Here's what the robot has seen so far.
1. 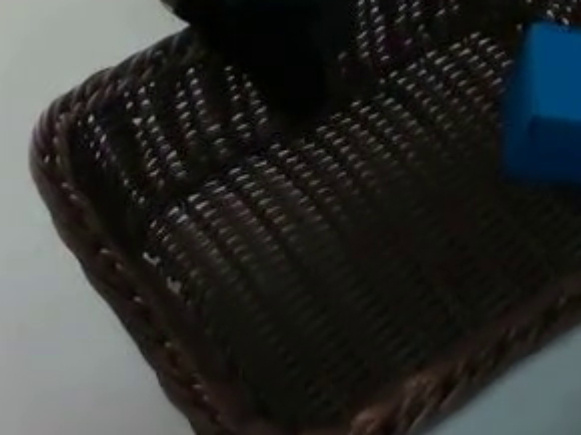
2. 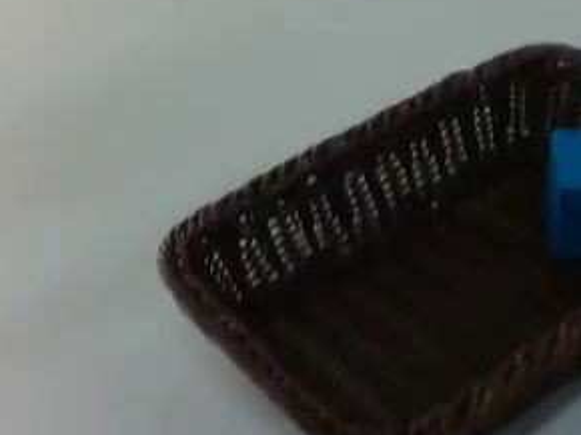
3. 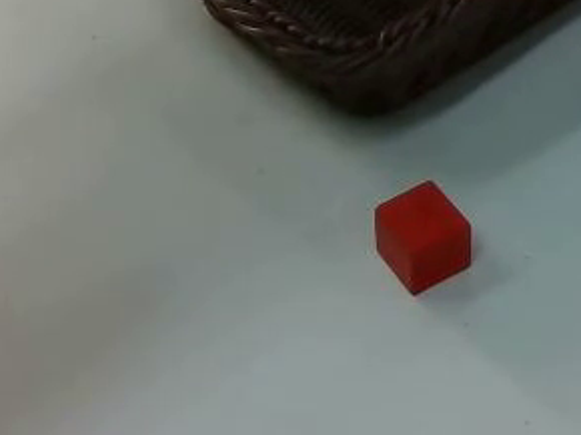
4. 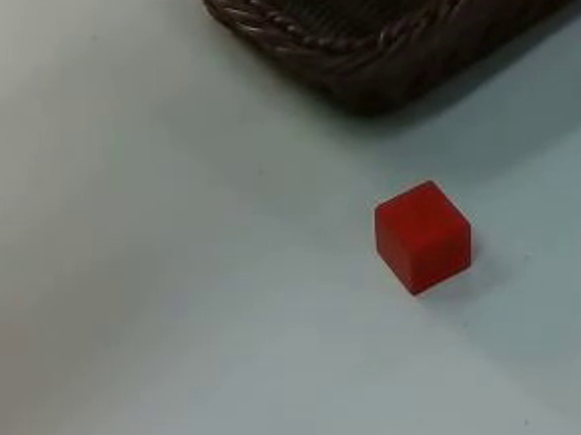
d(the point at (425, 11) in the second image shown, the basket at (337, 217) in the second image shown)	10.9 inches.
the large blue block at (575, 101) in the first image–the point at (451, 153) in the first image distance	2.9 inches.
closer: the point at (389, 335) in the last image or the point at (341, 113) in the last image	The point at (389, 335) in the last image.
